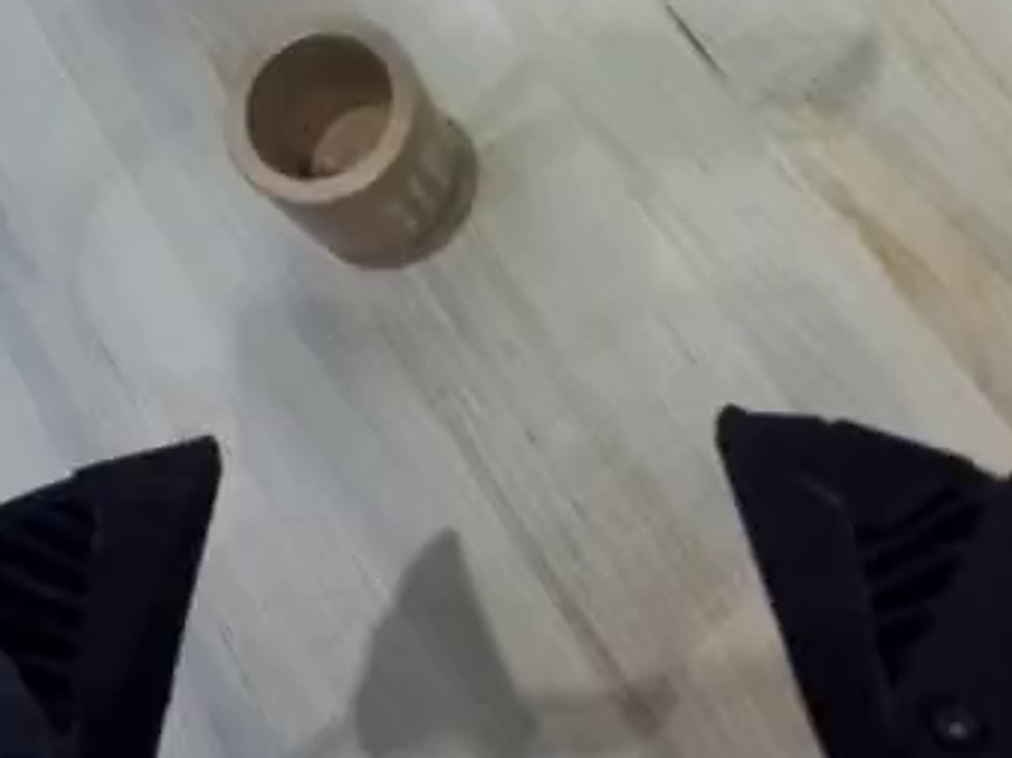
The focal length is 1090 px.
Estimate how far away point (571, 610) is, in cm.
32.2
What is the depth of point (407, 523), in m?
0.34
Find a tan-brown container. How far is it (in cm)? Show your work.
Location: (317, 88)
Opposite edges: (275, 48), (426, 252)
Size in pixels = sqrt((426 - 275)^2 + (252 - 48)^2) = 254 px
Real size: about 7.7 cm
Depth = focal length * real size / size in pixels = 1090 * 7.7 / 254 = 33.0 cm
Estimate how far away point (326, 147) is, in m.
0.35
